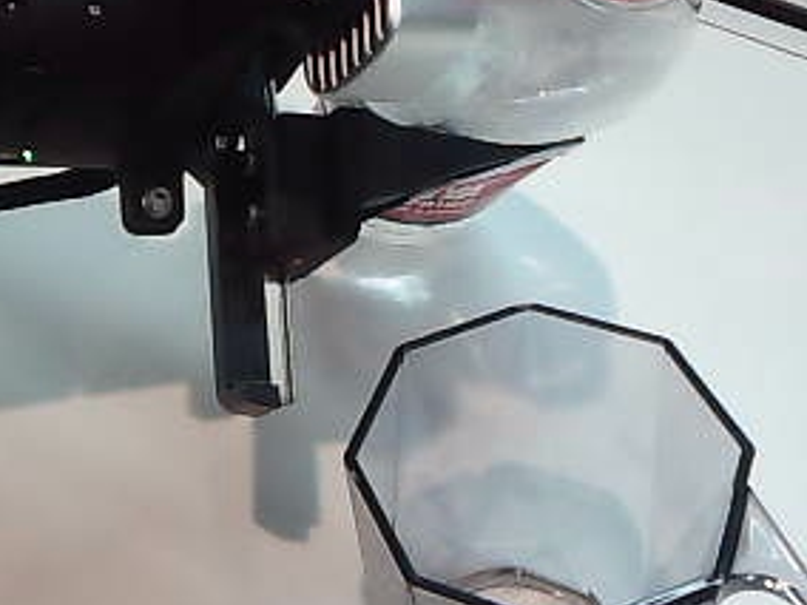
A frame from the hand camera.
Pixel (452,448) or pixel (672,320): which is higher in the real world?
Pixel (452,448) is higher.
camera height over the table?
The camera is at 32.4 centimeters.
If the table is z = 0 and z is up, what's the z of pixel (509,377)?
Its height is 8.5 centimeters.
